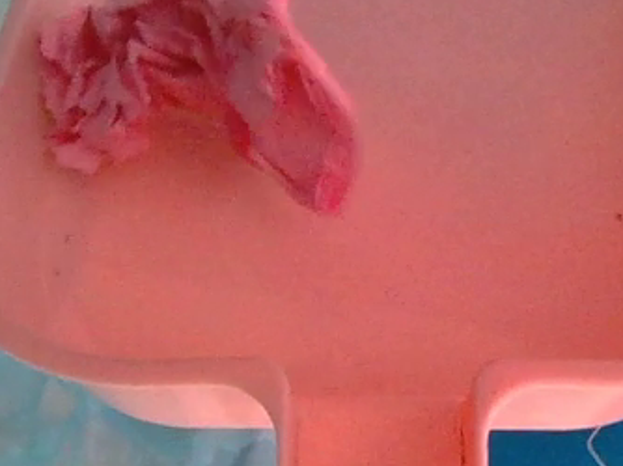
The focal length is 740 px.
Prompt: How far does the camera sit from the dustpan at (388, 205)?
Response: ~144 mm

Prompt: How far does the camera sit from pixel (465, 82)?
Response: ~156 mm

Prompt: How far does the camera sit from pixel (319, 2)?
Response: ~168 mm

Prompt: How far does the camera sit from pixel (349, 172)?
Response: ~146 mm

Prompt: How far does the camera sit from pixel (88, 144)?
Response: ~149 mm

